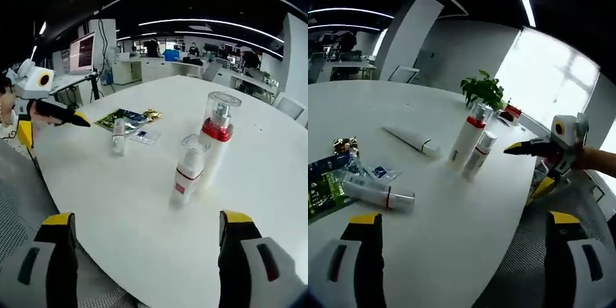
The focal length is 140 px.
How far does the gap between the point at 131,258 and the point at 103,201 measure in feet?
0.37

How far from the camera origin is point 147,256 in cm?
15.3

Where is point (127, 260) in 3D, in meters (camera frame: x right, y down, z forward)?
(-0.036, 0.152, 0.146)

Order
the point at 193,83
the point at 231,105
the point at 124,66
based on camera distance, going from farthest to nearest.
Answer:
1. the point at 124,66
2. the point at 193,83
3. the point at 231,105

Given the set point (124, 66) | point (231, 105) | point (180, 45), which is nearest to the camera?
point (231, 105)

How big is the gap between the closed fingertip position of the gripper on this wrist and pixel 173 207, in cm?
9.6

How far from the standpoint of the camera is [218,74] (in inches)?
70.35

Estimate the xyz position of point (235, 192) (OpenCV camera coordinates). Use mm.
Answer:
(162, 76, 225)

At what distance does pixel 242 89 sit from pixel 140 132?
145.16 inches

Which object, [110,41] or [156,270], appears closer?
[156,270]

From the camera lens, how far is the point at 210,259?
142 mm

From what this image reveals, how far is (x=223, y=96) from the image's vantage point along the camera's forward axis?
0.14 m

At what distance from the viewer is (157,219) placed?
0.20 m

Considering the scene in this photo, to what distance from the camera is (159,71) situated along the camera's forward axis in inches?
96.50

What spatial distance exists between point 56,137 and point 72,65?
0.62 metres

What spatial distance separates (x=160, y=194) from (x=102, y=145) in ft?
0.67

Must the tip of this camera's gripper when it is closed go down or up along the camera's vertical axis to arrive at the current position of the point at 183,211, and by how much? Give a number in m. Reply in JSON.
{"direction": "down", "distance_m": 0.039}

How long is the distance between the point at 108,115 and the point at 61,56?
17.409 feet

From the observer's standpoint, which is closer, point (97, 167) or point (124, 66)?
point (97, 167)

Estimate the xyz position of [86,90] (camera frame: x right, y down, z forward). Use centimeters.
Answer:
(-110.4, -105.0, 186.3)

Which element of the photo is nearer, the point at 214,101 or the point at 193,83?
the point at 214,101

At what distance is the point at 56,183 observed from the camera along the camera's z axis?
9.56 inches

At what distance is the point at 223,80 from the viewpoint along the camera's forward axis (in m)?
1.80

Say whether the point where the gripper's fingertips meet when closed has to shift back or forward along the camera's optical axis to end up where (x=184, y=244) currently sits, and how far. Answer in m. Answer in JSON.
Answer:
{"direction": "forward", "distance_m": 0.037}

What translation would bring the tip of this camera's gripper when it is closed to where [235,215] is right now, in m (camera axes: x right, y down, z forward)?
(0.059, -0.008, -0.043)

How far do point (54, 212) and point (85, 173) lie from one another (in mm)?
113

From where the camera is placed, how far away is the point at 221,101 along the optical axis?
12.9 cm
